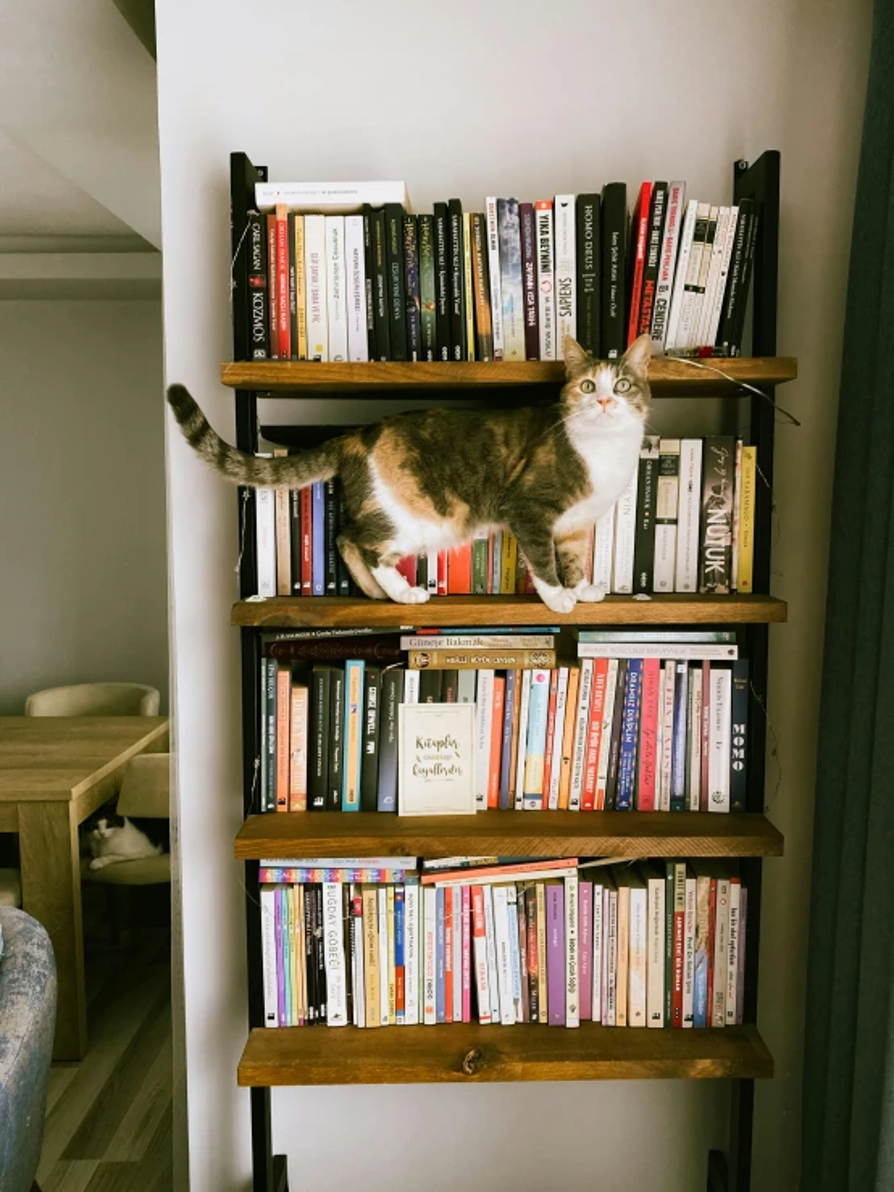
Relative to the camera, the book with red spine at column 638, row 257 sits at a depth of 1.66 m.
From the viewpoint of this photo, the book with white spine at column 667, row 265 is 1.66 m away.
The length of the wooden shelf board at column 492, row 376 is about 0.77 m.
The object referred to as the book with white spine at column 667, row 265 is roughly 0.24 m long.
